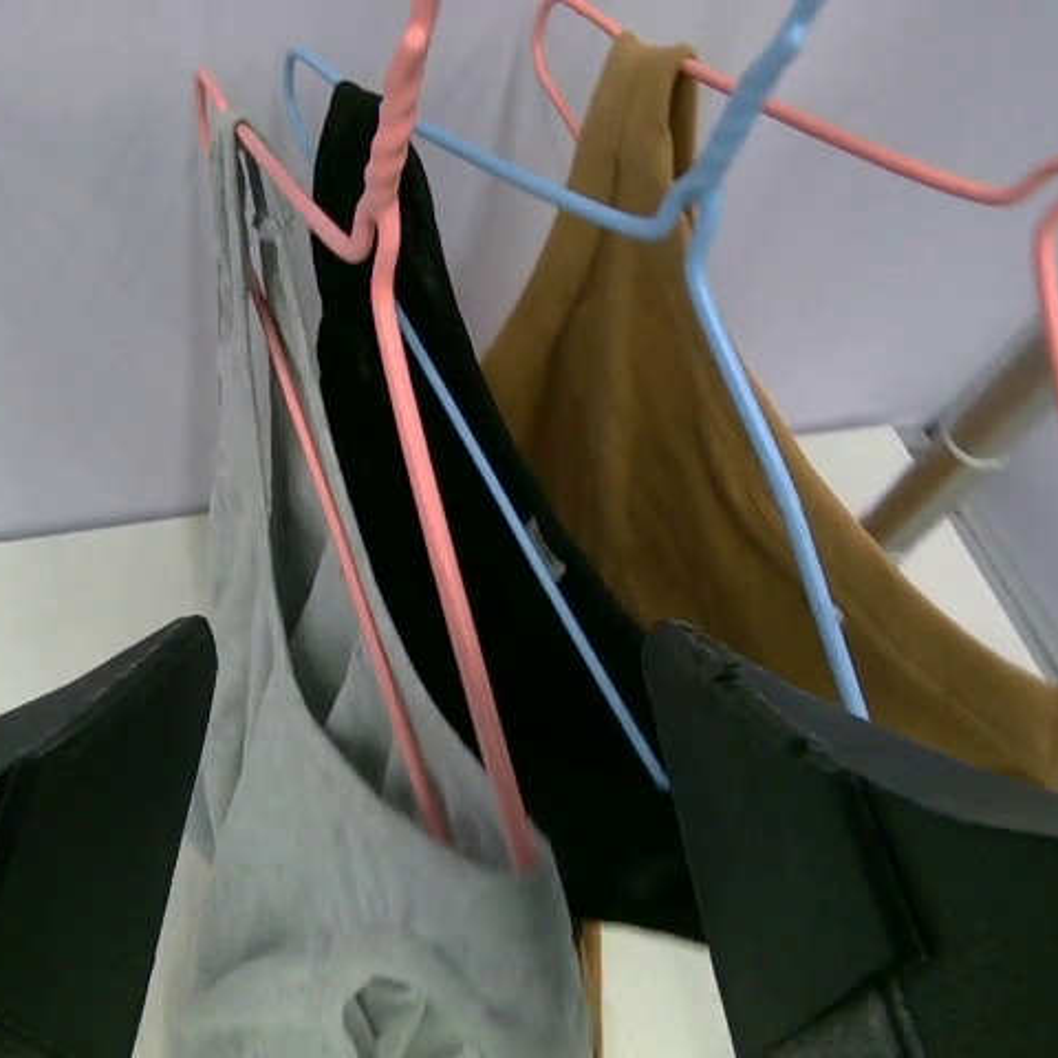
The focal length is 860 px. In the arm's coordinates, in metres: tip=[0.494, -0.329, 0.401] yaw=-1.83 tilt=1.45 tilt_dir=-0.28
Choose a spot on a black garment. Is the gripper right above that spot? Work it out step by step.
Black garment: at (605, 816)
Going straight down, the gripper lands at: (435, 655)
Offset right in the image ~ 0.070 m
Offset up in the image ~ 0.007 m (as if seen from straight overhead; perspective puts the point's pixel below the landing spot)
Image right, in the arm's axes = (cos(yaw), sin(yaw)) = (cos(-1.83), sin(-1.83)) = (-0.256, -0.967)
Image up, in the arm's axes = (-sin(yaw), cos(yaw)) = (0.967, -0.256)
Move = offset right * image right + offset up * image up = 0.070 * (-0.256, -0.967) + 0.007 * (0.967, -0.256) = (-0.011, -0.069) m
Goal = tip + move = (0.494, -0.329) + (-0.011, -0.069) = (0.483, -0.398) m
Length of the move = sqrt((-0.011)**2 + (-0.069)**2) = 0.070 m
Lined up (within 0.02 m)? 0.070 >= 0.02, so no
